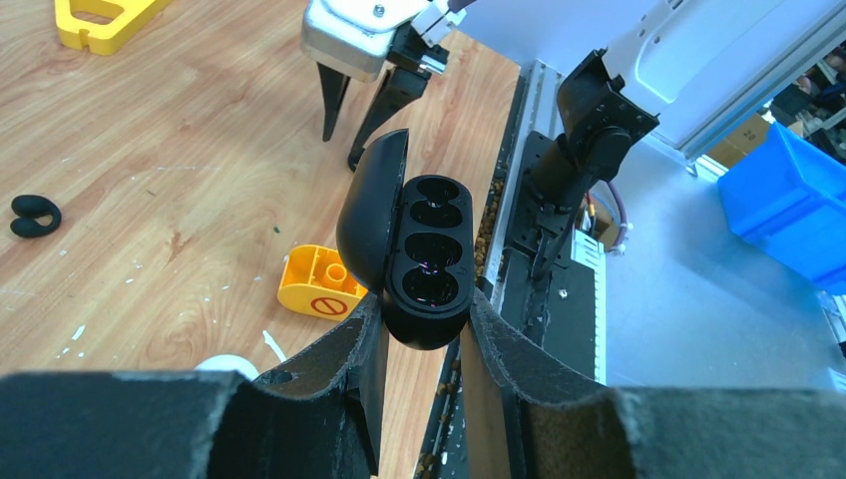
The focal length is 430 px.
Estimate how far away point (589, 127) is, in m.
0.377
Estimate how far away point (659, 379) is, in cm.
39.7
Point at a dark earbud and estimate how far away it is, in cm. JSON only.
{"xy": [33, 207], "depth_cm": 25.4}
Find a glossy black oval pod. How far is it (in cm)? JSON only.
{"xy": [403, 224], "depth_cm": 12.3}
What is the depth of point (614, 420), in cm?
3.7
